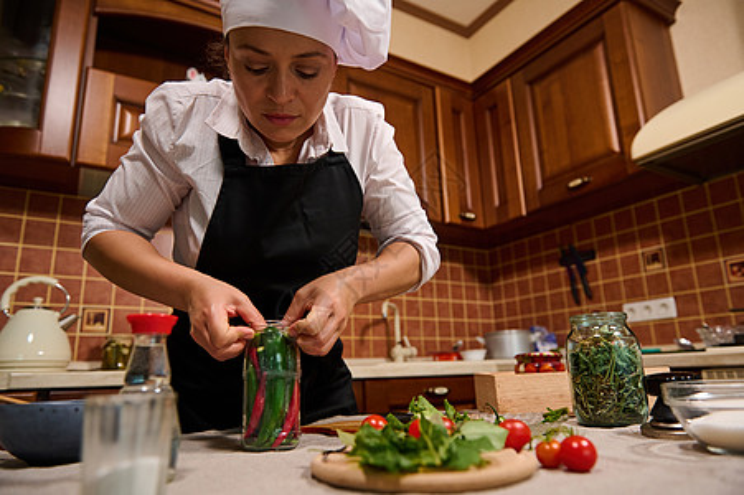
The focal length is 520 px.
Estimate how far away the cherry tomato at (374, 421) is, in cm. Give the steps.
Edges: (363, 419), (387, 424)
Real size ~ 2.9 cm
Size in pixels = sqrt((387 - 363)**2 + (424 - 419)**2) = 25 px
Depth = focal length * real size / size in pixels = 520 * 2.9 / 25 = 60.3 cm
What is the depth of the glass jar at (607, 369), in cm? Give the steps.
Edges: (599, 311), (614, 427)
Real size ~ 15.7 cm
Size in pixels = sqrt((614 - 599)**2 + (427 - 311)**2) = 117 px
Depth = focal length * real size / size in pixels = 520 * 15.7 / 117 = 69.8 cm
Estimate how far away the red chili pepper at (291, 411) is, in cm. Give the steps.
Edges: (298, 382), (274, 448)
Real size ~ 8.2 cm
Size in pixels = sqrt((298 - 274)**2 + (448 - 382)**2) = 70 px
Depth = focal length * real size / size in pixels = 520 * 8.2 / 70 = 60.9 cm
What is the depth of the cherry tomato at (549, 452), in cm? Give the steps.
Edges: (547, 440), (547, 469)
Real size ~ 2.6 cm
Size in pixels = 469 - 440 = 29 px
Depth = focal length * real size / size in pixels = 520 * 2.6 / 29 = 46.6 cm
